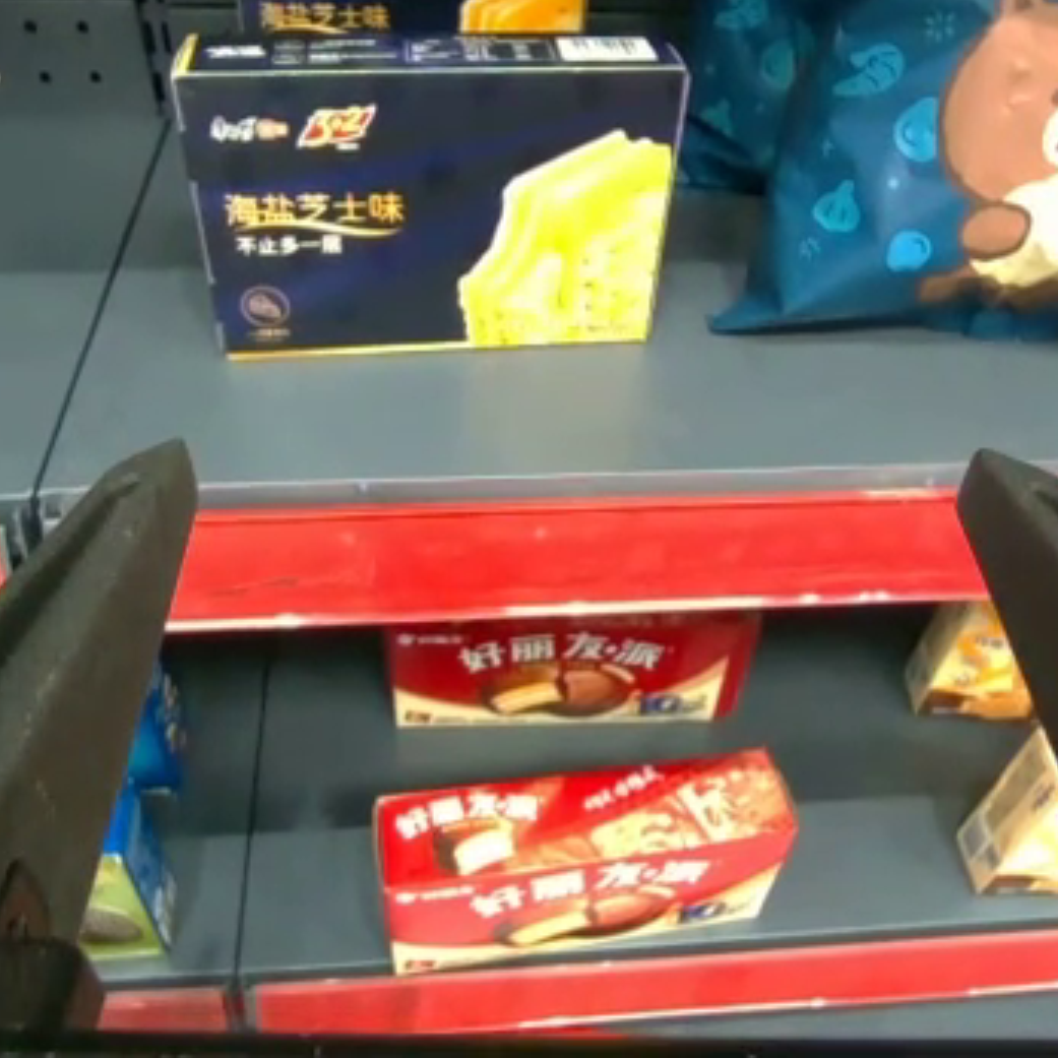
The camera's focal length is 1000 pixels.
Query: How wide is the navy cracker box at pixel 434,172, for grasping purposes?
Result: 10.8 centimeters
